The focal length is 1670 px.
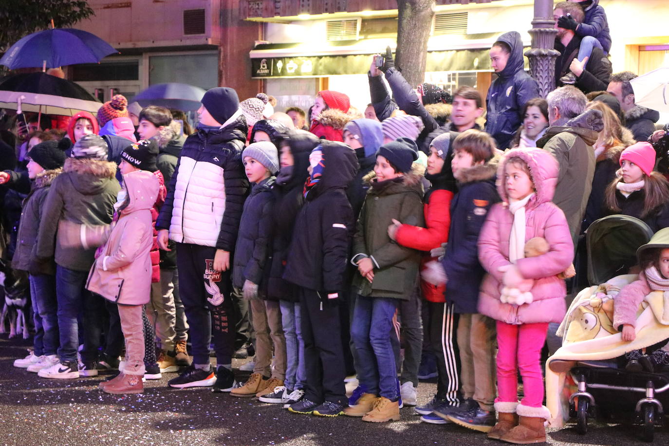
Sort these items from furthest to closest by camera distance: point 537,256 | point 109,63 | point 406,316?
point 109,63 > point 406,316 > point 537,256

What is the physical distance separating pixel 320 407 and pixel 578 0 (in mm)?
7526

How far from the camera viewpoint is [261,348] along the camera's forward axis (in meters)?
13.3

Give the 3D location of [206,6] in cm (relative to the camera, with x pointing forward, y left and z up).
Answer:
(3903, 299, 508)

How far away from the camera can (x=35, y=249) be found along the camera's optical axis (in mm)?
14626

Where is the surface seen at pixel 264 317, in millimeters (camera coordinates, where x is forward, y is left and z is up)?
(13330, 558, -757)

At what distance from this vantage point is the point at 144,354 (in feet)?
46.7

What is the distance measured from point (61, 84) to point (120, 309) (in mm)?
8863

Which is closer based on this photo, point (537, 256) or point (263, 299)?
point (537, 256)

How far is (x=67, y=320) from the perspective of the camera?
46.9 feet

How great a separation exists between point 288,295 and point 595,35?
602cm

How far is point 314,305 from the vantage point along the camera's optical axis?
39.6ft

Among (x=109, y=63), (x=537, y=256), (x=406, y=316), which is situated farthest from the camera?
(x=109, y=63)

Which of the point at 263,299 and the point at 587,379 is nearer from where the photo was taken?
the point at 587,379

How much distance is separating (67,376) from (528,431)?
4.89 meters

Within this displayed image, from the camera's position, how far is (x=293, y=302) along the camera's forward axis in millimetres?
12604

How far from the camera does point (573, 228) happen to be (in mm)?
12773

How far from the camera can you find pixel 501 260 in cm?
1069

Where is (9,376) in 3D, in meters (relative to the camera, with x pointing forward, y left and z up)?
(14.23, 2.78, -1.31)

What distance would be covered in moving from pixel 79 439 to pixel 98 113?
25.6 ft

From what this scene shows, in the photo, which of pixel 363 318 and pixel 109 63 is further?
pixel 109 63

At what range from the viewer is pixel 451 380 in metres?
11.6

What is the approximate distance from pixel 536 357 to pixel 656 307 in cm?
87
